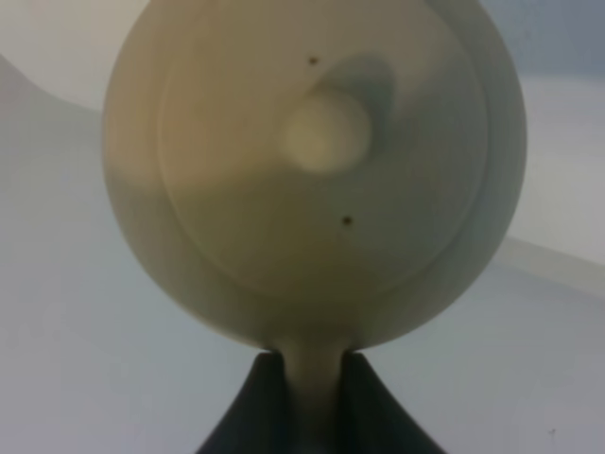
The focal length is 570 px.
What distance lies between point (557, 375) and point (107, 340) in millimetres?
311

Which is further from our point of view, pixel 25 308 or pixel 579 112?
pixel 25 308

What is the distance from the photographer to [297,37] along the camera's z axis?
11.0 centimetres

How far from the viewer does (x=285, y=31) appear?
110 mm

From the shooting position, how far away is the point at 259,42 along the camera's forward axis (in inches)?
4.38

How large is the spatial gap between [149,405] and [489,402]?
235 mm

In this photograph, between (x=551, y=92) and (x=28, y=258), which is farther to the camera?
(x=28, y=258)

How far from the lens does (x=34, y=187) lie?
17.59 inches

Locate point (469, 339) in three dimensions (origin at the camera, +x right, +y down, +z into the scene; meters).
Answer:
(0.110, 0.075, 0.383)

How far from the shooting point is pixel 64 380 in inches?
16.52

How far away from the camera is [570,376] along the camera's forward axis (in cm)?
36.5

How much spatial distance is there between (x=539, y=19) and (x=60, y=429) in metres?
0.395

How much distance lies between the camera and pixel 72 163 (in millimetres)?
455

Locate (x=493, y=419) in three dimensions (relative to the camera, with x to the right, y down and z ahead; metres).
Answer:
(0.123, 0.125, 0.373)

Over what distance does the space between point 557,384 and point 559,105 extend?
7.66 inches

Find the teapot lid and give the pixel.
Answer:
(326,132)

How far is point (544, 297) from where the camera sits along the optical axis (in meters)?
0.377
